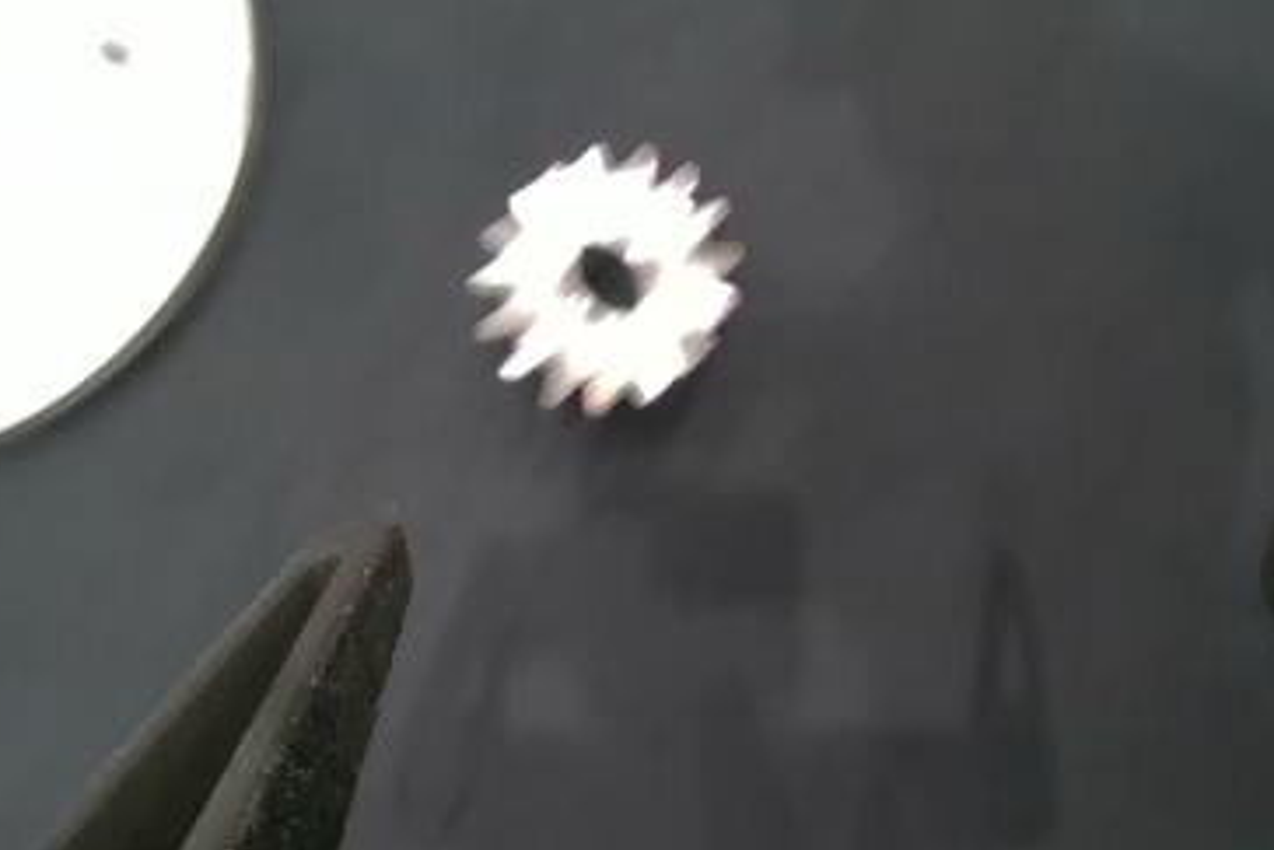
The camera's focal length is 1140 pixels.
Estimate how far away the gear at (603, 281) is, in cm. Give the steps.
Real span ≈ 4.3 cm
Edge pixels: (511, 353), (705, 203)
Apparent span = sqrt((705 - 511)^2 + (353 - 203)^2) = 245 px
Depth = focal length * real span / apparent span = 1140 * 4.3 / 245 = 20.0 cm
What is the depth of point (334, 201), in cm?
21.4
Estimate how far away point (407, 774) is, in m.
0.22
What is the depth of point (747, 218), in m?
0.22
